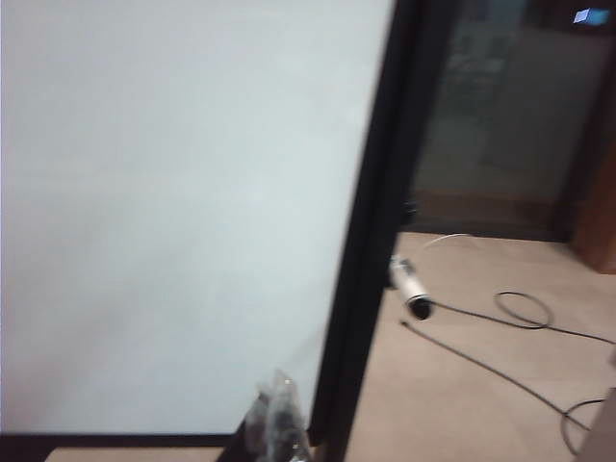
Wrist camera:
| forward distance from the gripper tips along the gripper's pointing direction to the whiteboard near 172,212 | 7 inches |
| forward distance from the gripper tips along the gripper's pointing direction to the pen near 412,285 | 7 inches |
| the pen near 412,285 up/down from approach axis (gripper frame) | Down: 4 inches |
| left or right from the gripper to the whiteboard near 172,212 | Left |
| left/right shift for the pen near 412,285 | Right: 3 inches |
